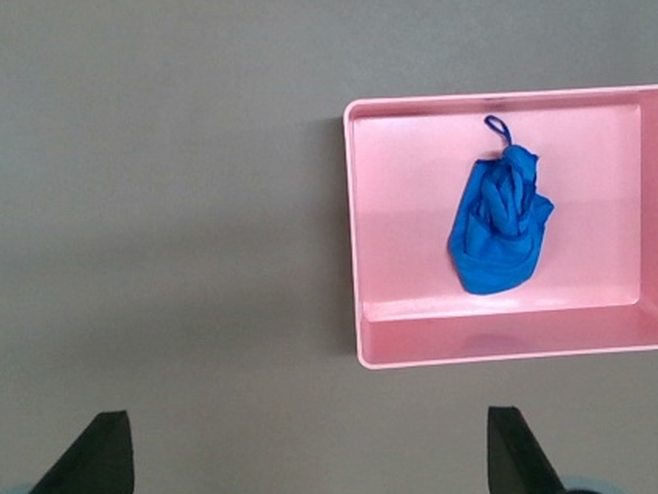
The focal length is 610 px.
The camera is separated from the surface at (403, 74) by 23.2 inches.
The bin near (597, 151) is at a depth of 23.7 inches.
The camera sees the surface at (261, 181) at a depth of 24.2 inches.
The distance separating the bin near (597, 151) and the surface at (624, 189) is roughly 1.9 inches.
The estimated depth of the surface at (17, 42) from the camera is 23.1 inches.
